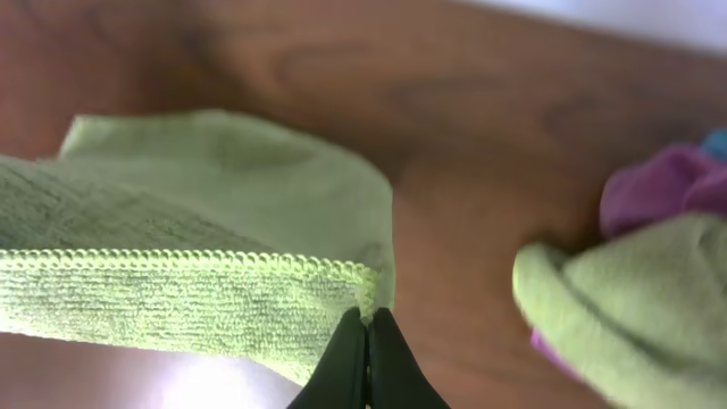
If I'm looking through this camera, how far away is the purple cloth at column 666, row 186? around 240 mm
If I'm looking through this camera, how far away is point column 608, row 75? around 312 mm
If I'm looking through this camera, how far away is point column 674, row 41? around 312 mm
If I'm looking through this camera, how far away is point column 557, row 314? around 245 mm
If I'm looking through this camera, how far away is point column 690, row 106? around 303 mm
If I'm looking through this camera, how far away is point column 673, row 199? around 235 mm
